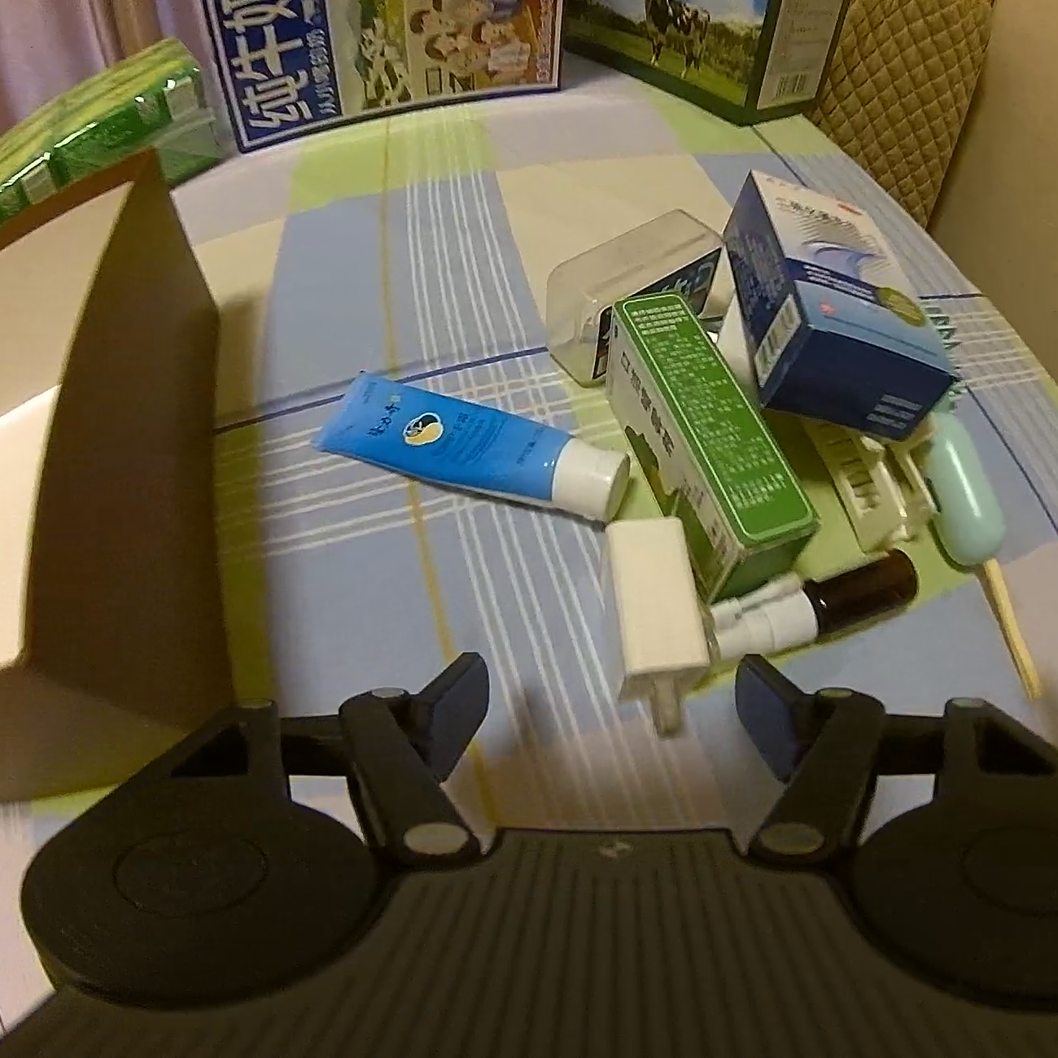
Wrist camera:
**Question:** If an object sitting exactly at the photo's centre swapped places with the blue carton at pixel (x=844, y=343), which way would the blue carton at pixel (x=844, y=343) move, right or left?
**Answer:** left

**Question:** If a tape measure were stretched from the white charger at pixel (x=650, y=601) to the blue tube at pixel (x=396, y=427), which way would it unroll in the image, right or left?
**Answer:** left

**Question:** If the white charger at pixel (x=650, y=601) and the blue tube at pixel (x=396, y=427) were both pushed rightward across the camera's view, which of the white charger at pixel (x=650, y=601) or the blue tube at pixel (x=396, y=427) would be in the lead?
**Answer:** the white charger

